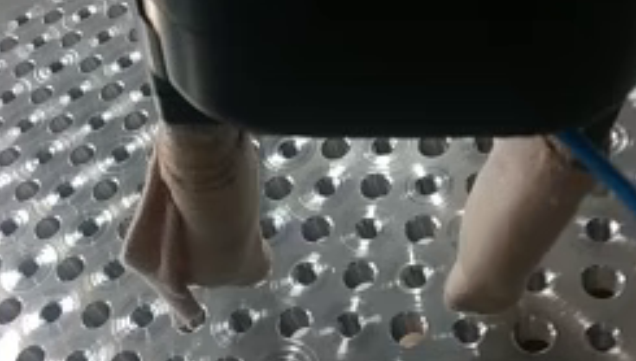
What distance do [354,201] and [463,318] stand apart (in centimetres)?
4.7

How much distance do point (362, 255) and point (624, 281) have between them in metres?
0.062

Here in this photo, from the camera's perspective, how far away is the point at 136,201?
234 millimetres

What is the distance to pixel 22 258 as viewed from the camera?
9.11 inches

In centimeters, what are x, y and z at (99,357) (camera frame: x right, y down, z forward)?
(-5.6, 4.5, 20.1)

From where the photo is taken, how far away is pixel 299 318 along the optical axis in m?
0.194

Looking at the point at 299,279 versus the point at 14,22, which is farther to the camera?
the point at 14,22

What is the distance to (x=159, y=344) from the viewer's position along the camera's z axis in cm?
19.9

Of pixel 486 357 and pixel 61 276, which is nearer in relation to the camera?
pixel 486 357

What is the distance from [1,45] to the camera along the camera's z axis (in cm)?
30.8

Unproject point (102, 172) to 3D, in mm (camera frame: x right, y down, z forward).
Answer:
(-67, -2, 245)

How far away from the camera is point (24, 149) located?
263 mm

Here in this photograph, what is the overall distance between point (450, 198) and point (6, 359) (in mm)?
125

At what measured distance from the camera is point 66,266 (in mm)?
226

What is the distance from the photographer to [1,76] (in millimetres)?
292

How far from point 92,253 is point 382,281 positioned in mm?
87

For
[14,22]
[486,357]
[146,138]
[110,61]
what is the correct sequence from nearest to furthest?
[486,357]
[146,138]
[110,61]
[14,22]

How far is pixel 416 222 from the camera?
0.663 feet

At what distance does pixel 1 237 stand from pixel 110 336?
0.059 meters

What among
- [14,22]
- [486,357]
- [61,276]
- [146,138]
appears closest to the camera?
[486,357]

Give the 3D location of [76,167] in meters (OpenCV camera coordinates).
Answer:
(-0.076, -0.004, 0.250)

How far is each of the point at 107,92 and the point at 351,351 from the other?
5.48 inches

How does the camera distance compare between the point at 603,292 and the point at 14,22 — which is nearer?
the point at 603,292
